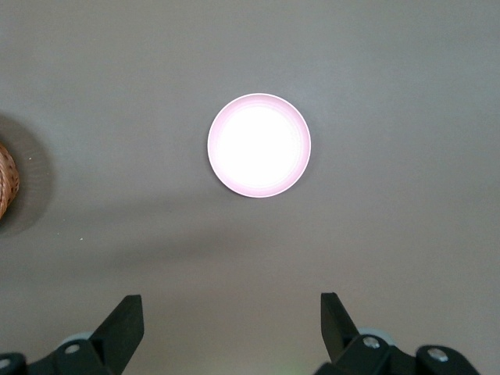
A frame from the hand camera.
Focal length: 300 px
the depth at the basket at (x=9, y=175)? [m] 0.550 m
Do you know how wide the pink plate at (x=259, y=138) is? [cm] 19.5 cm
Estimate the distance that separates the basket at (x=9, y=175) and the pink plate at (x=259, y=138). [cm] 46.7 cm
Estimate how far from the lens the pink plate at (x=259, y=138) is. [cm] 58.3 cm
